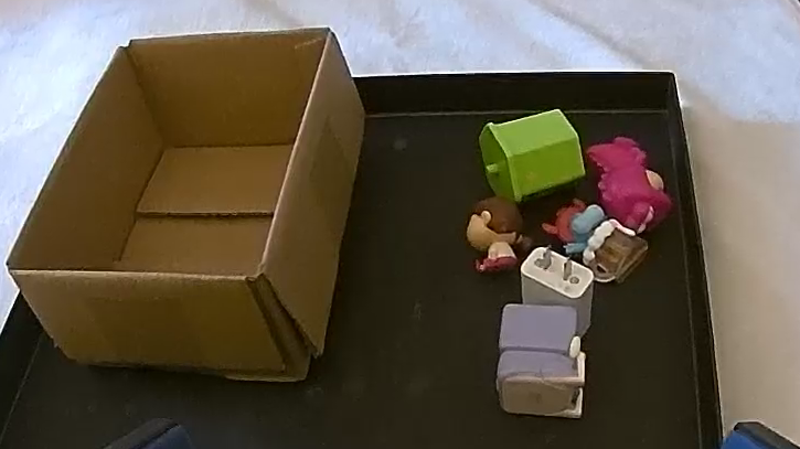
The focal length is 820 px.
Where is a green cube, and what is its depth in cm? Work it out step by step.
Location: (533, 154)
Edges: (523, 116), (540, 196)
Apparent size = sqrt((540 - 523)**2 + (196 - 116)**2) = 82 px
Physical size ~ 5.0 cm
Distance = focal length * physical size / apparent size = 820 * 5.0 / 82 = 50.0 cm
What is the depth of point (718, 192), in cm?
50.2
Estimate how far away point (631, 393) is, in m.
0.42
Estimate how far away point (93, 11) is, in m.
0.78
